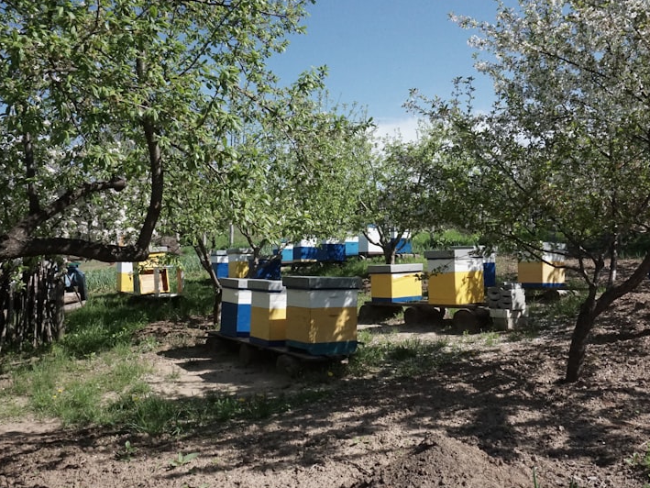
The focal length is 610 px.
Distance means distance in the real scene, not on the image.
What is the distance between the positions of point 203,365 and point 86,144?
184 inches

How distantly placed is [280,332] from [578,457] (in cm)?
513

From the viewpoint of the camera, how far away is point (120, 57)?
15.4 feet

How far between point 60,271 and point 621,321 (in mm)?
9307

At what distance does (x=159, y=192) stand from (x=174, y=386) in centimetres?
384

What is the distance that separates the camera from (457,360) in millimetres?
8434

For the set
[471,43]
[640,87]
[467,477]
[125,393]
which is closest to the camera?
[467,477]

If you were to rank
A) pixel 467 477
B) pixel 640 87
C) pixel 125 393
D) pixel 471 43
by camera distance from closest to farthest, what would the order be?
pixel 467 477 < pixel 640 87 < pixel 471 43 < pixel 125 393

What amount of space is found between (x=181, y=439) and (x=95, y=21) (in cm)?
380

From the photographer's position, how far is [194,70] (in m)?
5.45

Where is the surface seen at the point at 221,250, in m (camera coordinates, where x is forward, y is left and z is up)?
(19.64, 3.30, -0.22)

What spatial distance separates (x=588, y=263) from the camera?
1763 centimetres

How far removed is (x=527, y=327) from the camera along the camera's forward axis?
10498 mm

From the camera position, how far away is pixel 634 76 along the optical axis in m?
5.21

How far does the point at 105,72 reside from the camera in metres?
4.47

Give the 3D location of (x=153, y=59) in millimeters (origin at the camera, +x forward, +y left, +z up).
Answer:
(5051, 1399, 1512)

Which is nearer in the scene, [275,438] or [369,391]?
[275,438]

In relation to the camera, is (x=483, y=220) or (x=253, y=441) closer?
(x=253, y=441)

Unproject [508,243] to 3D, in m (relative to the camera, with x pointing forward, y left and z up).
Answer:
(6.92, -2.11, 0.00)

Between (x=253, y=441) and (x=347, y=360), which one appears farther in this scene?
(x=347, y=360)

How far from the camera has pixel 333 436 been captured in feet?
18.1

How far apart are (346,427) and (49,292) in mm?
8219

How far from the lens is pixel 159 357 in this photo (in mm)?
10371
